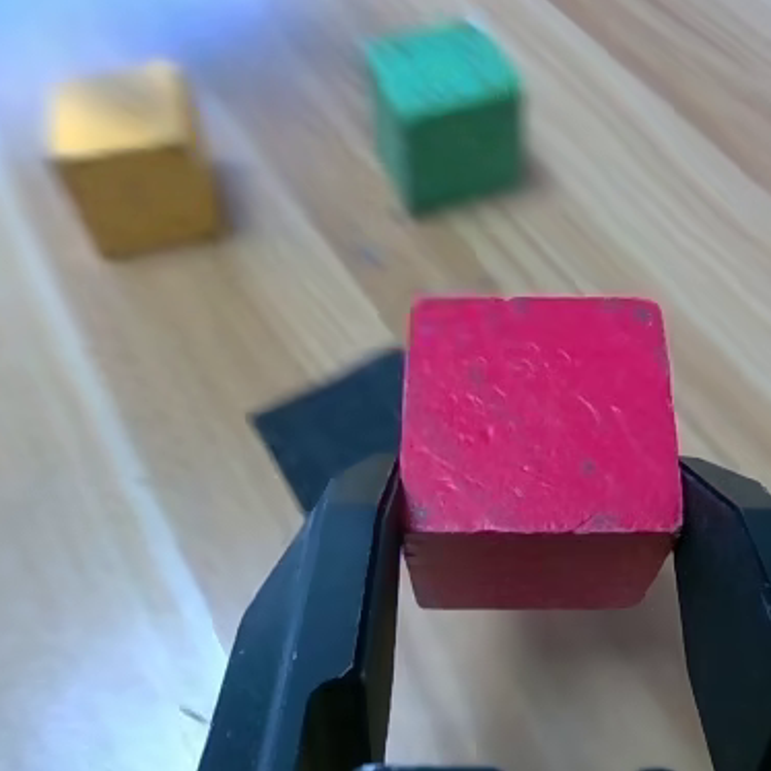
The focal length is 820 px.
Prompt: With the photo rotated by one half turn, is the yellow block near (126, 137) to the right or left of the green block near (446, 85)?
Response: right

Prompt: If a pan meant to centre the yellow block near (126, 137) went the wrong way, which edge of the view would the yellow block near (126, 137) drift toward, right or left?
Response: left

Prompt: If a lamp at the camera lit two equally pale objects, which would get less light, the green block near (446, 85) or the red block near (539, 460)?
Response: the green block

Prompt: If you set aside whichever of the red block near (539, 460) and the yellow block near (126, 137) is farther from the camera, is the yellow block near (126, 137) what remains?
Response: no

